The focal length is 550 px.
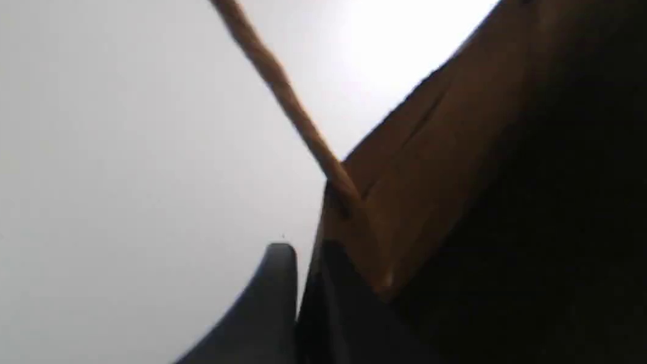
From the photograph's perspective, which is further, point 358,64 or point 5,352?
point 358,64

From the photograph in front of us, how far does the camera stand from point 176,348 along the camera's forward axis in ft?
1.26

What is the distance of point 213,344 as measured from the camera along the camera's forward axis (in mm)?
77

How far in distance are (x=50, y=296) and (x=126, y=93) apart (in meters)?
0.17

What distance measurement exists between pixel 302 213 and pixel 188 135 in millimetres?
112

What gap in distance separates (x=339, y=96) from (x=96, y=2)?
0.23 meters

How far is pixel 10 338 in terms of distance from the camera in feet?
1.19

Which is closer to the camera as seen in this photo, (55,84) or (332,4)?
(55,84)

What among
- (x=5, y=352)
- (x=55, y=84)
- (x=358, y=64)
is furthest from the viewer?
(x=358, y=64)

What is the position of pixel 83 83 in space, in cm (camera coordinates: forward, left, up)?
(43.1, 19.3, 7.9)

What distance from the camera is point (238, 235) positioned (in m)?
0.42

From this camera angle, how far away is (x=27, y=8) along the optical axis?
17.35 inches

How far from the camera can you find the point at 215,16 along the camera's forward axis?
1.582 ft

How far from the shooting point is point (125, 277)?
15.43 inches

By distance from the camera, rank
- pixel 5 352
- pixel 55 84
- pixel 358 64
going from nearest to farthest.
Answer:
pixel 5 352, pixel 55 84, pixel 358 64

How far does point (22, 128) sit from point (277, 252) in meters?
0.37

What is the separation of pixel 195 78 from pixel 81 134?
0.10m

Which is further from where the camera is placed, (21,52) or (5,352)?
(21,52)

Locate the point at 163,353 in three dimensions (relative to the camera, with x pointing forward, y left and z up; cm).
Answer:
(38.3, 11.1, -11.8)

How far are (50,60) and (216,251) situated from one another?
0.21 m

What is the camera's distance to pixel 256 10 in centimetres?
49.3

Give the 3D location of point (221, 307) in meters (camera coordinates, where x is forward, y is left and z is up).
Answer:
(0.402, 0.074, -0.091)

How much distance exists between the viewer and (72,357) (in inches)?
14.48
